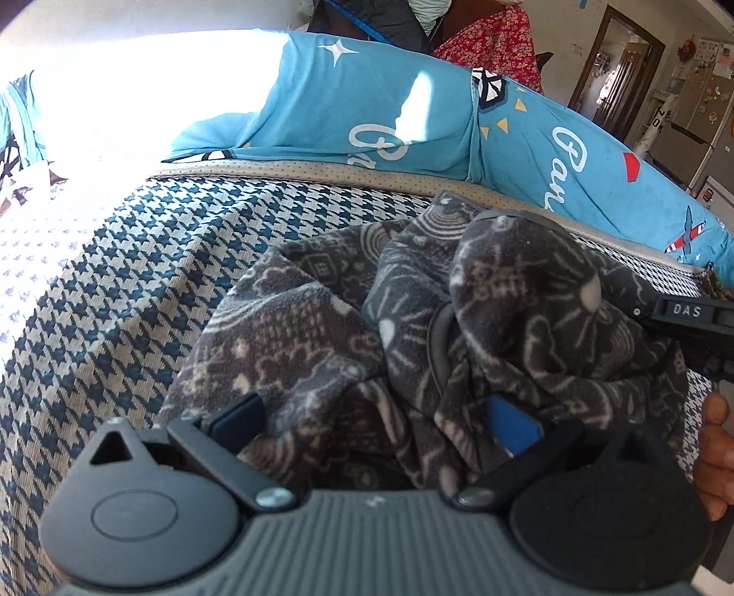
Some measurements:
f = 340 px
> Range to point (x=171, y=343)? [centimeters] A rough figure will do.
21 centimeters
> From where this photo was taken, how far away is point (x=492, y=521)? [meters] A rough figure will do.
0.05 meters
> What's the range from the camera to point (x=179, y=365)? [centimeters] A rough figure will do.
20 centimeters
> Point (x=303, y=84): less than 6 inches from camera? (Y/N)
N
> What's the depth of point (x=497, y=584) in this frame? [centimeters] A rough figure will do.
4 centimeters
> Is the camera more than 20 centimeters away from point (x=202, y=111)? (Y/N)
Y
